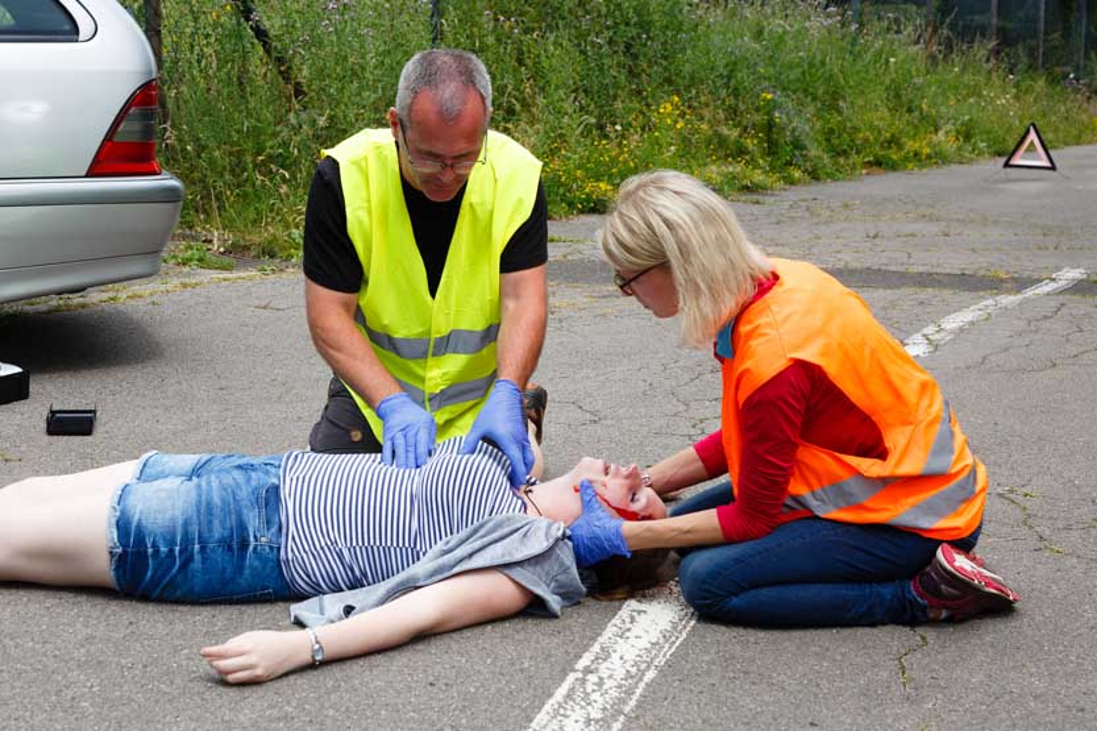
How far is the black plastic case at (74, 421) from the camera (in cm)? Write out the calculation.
Opposite edges: (45, 421), (95, 422)
True span ≈ 18.6 cm
Apparent span = √((95 − 45)² + (422 − 421)²) = 50 px
Focal length ≈ 1400 px
Distance = focal length × true span ÷ apparent span = 1400 × 18.6 ÷ 50 = 520.8 cm
